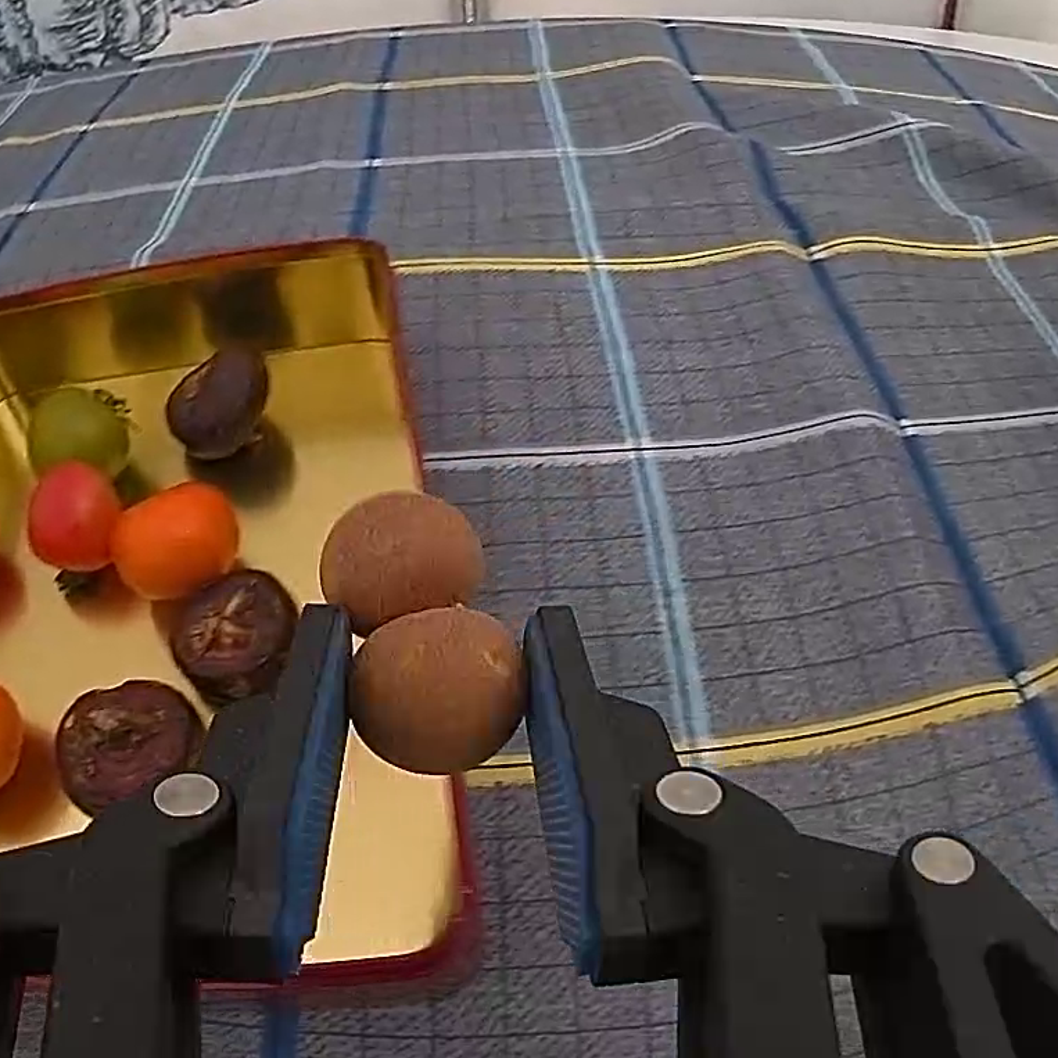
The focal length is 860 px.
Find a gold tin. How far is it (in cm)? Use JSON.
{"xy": [167, 318], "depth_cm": 31.3}
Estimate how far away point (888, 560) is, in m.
0.239
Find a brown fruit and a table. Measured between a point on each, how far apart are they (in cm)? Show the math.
Brown fruit: pixel (400, 562), depth ≈ 13.0 cm
Table: pixel (793, 524), depth ≈ 25.5 cm
Difference in the image plane ≈ 11.9 cm
Depth difference = 25.5 - 13.0 = 12.5 cm
Distance = sqrt(difference in the image plane^2 + depth difference^2) = sqrt(11.9^2 + 12.5^2) = 17.3 cm
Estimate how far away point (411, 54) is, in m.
0.573
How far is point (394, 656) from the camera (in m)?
0.114
